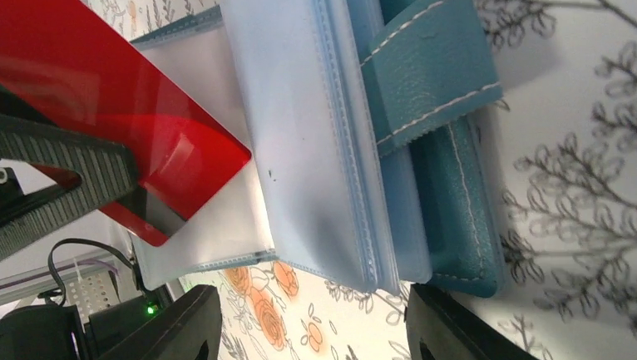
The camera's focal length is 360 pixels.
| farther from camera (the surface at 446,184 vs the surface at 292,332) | surface at 292,332 |
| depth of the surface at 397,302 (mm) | 105 |
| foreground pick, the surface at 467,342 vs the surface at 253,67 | surface at 467,342 |
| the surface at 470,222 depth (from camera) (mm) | 76 |
